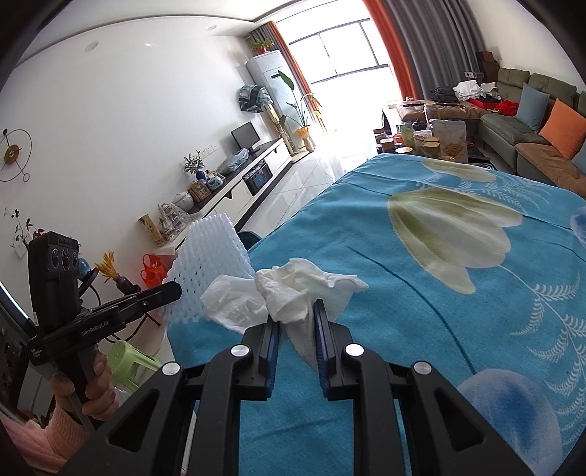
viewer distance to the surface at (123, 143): 1.3 metres.
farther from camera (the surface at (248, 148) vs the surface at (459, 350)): The surface at (248, 148).
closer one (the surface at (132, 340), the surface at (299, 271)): The surface at (299, 271).
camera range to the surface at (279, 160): 2.6 metres.
